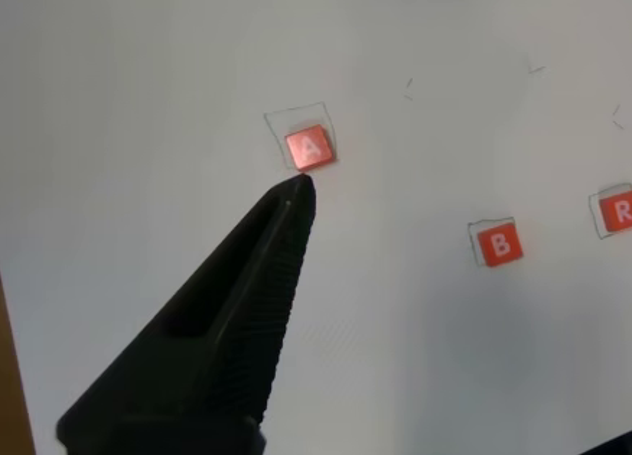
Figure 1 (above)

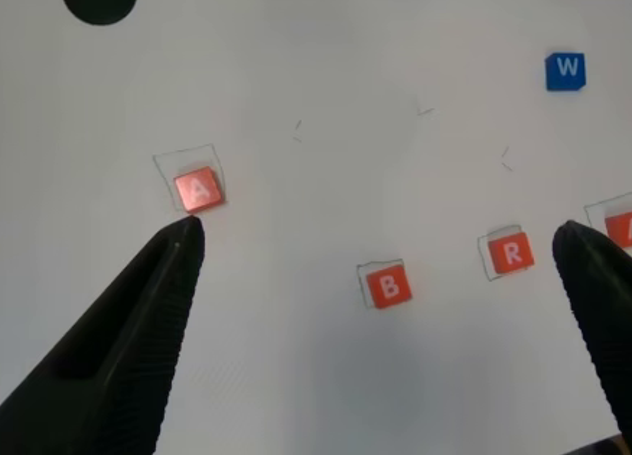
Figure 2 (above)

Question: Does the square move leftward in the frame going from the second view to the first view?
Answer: No.

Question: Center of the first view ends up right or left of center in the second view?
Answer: Left.

